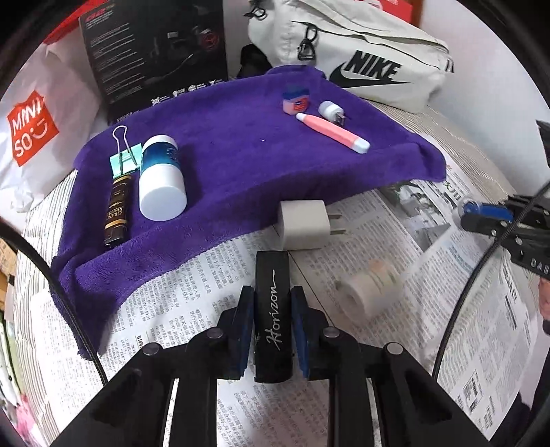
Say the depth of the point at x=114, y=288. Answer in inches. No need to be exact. 4 in
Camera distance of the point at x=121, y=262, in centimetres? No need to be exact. 10 cm
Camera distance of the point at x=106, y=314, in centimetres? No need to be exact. 11 cm
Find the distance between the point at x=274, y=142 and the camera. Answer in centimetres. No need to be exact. 20 cm
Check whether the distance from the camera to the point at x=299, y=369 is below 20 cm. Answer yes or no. yes
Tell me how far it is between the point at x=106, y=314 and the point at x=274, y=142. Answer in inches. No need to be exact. 8 in
